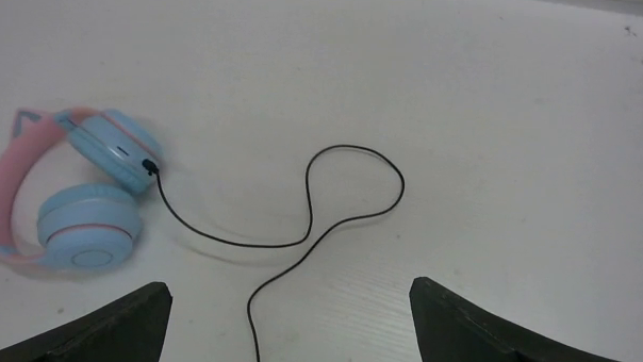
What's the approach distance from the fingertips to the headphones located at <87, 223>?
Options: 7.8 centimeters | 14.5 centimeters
14.5 centimeters
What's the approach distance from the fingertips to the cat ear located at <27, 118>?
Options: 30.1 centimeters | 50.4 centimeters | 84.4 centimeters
30.1 centimeters
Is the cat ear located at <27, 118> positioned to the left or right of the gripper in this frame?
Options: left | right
left
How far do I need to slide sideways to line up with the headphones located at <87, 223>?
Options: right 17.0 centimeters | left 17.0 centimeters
left 17.0 centimeters
